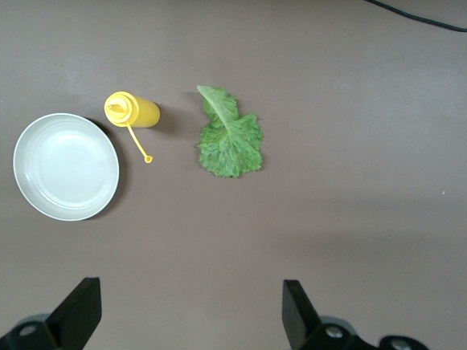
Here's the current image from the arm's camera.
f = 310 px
**whats the distance to the green lettuce leaf from the gripper fingers
Measure in millimetres. A rough figure will do.**
393

**Find the depth of the yellow squeeze bottle. Measure in millimetres. A rough figure will do.**
412

**You're looking through the wrist camera. How would you move to aim straight at the yellow squeeze bottle, in millimetres? A rough figure will do.**
left: 104; up: 114

